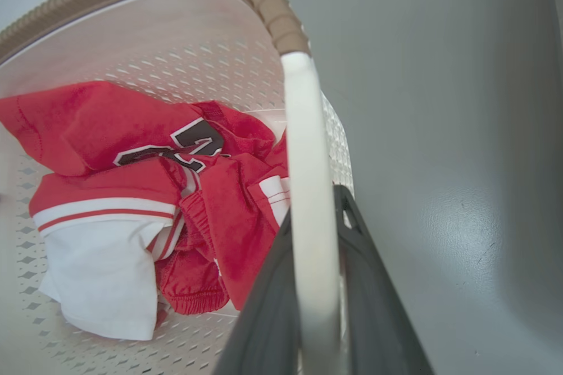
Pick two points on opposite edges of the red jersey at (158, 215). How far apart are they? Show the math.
Physical span ≈ 18.2 cm
Edges: (133, 90), (178, 313)
Apparent span = sqrt((178 - 133)^2 + (313 - 90)^2) = 227 px
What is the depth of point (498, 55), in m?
0.210
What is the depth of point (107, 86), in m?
0.190
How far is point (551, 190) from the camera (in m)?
0.199
